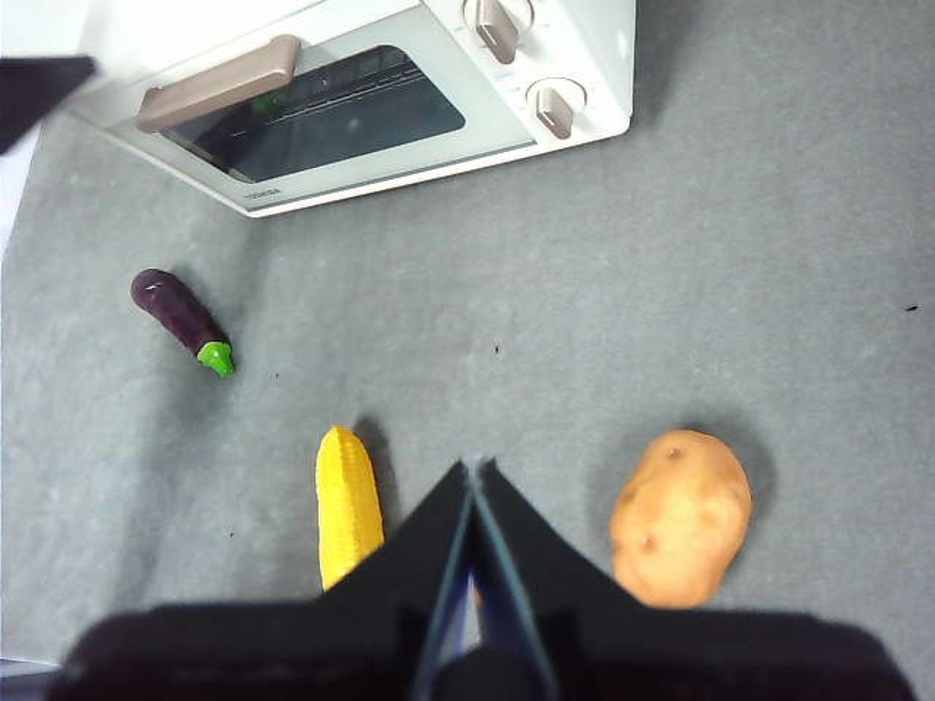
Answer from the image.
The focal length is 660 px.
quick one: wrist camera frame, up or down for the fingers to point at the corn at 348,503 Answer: Down.
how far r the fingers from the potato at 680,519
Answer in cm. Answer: Around 22.4 cm.
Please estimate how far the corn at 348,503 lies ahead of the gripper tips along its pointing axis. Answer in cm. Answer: Around 26.9 cm.
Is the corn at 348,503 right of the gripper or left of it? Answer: Left.
